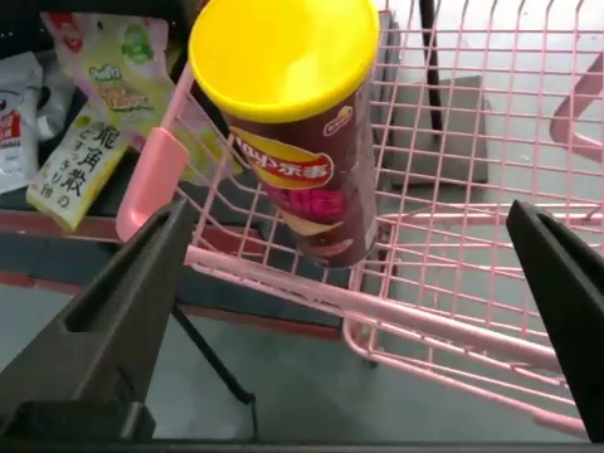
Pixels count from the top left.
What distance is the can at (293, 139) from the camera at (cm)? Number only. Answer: 15.9
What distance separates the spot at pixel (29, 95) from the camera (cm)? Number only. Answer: 63.6
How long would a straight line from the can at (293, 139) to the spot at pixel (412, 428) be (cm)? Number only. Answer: 80.0
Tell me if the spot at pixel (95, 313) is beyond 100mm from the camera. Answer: nope
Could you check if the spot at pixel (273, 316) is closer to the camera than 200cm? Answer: yep
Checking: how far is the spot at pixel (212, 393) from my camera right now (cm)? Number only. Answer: 95.9
